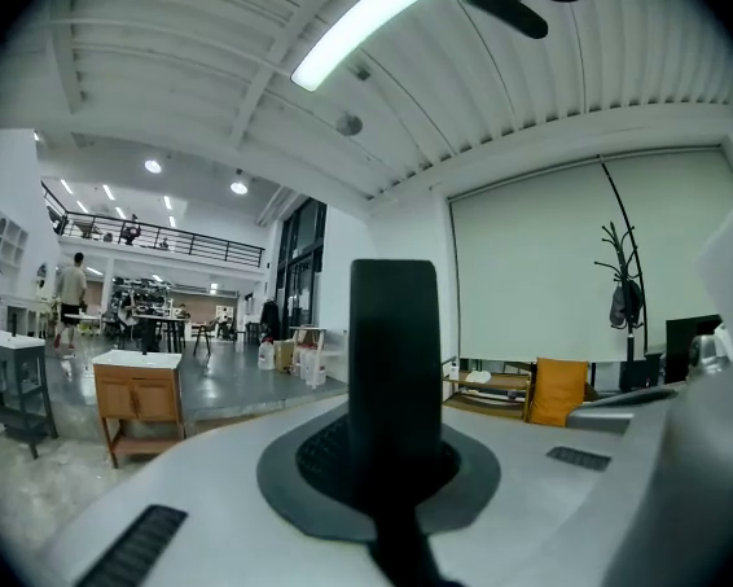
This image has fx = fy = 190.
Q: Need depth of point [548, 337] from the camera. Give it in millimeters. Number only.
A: 1326
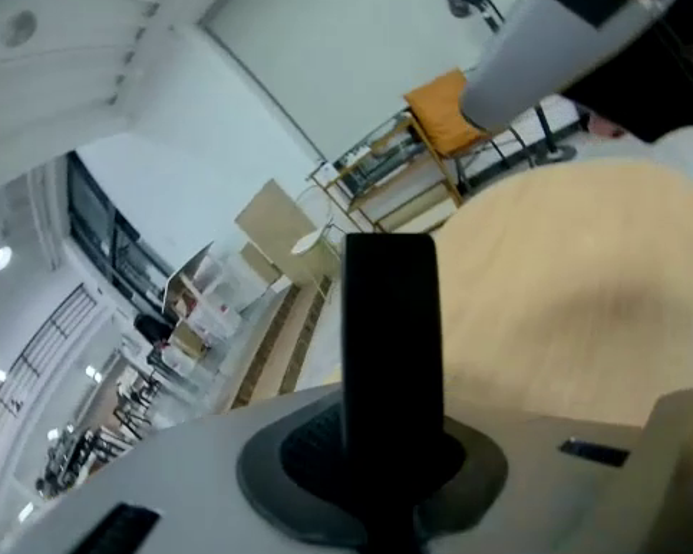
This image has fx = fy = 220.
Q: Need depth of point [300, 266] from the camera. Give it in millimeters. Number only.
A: 2114
